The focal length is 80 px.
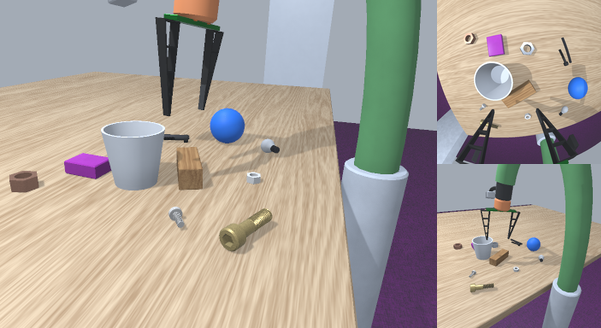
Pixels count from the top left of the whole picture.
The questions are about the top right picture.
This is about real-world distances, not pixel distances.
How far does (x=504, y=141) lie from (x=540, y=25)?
83.66 inches

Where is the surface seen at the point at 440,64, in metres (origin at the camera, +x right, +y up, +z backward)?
(-0.298, 0.070, -0.217)

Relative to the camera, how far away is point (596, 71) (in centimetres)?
23.3

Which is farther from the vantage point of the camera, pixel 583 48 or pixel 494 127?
pixel 494 127

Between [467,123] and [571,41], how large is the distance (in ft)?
1.691

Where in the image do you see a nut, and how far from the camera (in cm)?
[527,117], 27.5 cm

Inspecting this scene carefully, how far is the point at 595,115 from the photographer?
58.59 inches

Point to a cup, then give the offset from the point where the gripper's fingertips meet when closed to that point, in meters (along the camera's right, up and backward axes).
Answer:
[493, 81], offset (-0.067, 0.059, -0.077)

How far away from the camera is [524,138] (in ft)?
5.160

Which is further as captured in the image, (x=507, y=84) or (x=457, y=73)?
(x=457, y=73)

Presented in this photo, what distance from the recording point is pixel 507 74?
0.758 ft

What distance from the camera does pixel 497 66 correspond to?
0.734ft

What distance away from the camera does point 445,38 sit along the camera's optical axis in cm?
18.9

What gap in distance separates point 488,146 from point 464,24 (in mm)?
2607

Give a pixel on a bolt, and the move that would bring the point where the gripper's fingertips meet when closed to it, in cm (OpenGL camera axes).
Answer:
(483,106), offset (-10.9, -2.4, -9.2)

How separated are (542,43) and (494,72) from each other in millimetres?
158

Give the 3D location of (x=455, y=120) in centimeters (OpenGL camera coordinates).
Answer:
(-97.4, -61.6, -93.7)

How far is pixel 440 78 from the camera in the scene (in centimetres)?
23.4

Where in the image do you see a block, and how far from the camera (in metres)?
[519, 94], 0.219 metres

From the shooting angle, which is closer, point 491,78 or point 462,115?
point 491,78

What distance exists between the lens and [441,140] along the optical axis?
1.687 ft
